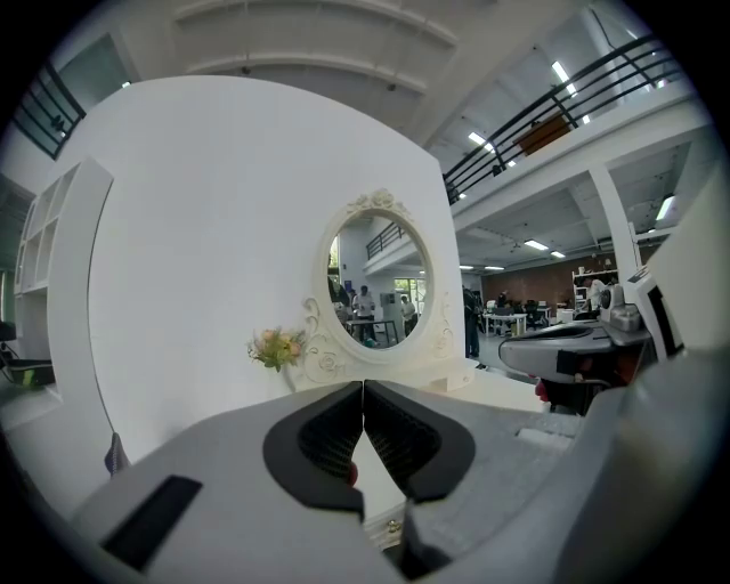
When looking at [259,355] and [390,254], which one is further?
[390,254]

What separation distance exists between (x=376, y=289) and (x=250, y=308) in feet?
1.515

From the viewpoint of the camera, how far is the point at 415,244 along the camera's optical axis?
0.766 metres

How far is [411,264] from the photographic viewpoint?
29.47 inches

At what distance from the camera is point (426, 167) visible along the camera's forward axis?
85.4 centimetres

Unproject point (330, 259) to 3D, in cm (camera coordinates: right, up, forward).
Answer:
(-12.3, 11.9, 61.0)

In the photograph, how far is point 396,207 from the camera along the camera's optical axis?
0.689 m

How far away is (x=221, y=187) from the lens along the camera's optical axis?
0.488 metres

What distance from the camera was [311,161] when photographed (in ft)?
2.002

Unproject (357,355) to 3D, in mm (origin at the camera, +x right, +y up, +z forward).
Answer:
(-23, -226, 595)

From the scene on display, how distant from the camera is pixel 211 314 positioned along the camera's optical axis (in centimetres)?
46.0

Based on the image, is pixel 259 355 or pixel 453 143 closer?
pixel 259 355

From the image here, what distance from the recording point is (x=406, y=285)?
0.731m

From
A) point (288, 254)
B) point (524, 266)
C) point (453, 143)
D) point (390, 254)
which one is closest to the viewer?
point (288, 254)

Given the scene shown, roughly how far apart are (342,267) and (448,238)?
0.607m

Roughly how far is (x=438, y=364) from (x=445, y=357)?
0.054m

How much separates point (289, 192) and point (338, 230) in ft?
0.806
